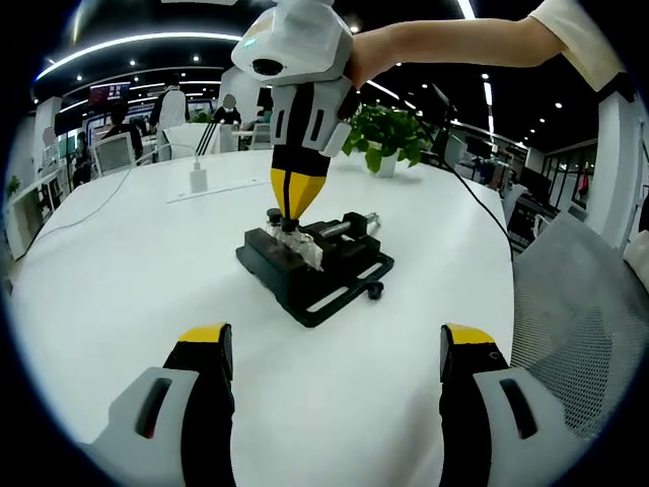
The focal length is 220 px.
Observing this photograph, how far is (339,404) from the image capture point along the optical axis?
0.111 metres

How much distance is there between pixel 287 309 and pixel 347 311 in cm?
5.5

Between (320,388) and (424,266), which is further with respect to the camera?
(424,266)

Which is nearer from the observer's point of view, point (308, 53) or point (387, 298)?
point (308, 53)

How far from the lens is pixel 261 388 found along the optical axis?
11.3 cm

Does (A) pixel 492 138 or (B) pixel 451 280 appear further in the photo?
(A) pixel 492 138

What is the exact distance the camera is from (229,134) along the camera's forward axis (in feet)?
3.321

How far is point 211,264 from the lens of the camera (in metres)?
0.219

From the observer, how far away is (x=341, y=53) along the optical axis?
0.115 metres

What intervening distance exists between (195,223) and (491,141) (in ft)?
20.650

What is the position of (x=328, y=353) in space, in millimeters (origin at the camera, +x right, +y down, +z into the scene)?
(-3, 92, 149)

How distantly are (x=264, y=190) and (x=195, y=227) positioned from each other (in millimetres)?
222

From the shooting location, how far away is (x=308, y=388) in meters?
0.120

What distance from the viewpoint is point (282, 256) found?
7.14 inches

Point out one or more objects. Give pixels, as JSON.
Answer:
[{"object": "ceiling strip lights", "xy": [136, 38]}]

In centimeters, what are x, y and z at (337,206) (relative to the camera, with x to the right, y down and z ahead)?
(1.1, -6.0, 43.8)

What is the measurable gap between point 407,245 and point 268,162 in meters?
0.655

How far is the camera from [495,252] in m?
0.355
